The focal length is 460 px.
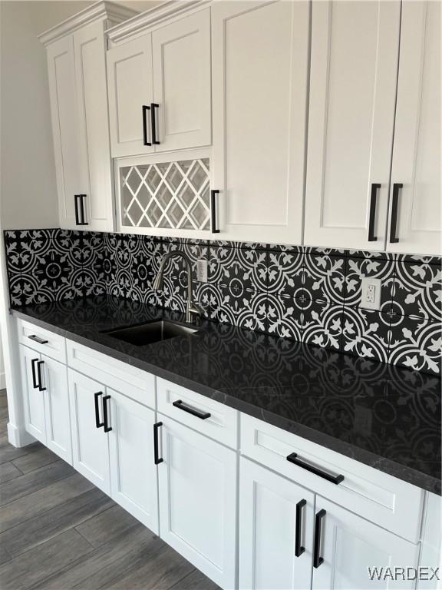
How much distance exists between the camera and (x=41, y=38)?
2605 millimetres

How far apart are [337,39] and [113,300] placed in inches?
79.9

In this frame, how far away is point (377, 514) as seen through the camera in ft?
3.84

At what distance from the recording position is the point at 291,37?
59.0 inches

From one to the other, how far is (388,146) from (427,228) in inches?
10.4

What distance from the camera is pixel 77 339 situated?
2.20m

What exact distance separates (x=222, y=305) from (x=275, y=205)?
2.57 feet

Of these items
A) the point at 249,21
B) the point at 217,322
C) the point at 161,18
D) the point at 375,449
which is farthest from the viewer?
the point at 217,322

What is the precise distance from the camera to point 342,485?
4.05 feet

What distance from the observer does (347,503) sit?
1.23m

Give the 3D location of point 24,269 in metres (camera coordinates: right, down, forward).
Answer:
(-1.18, -0.15, 2.73)

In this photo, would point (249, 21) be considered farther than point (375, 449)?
Yes

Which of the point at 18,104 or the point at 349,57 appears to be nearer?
the point at 349,57

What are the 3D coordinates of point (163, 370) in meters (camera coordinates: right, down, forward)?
(-0.21, 0.28, 1.71)

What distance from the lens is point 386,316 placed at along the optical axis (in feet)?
5.63

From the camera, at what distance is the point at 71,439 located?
2.45 m

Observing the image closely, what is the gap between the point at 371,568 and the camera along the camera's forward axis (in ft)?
3.98

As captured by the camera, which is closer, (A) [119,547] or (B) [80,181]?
(A) [119,547]

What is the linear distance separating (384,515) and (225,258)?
1.38 m

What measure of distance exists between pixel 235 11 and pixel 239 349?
4.23ft

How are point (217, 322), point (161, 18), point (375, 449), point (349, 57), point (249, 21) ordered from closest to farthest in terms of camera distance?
point (375, 449)
point (349, 57)
point (249, 21)
point (161, 18)
point (217, 322)

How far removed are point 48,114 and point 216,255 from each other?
4.57 ft

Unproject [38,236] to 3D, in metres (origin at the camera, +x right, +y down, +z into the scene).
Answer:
(-1.11, -0.35, 2.77)
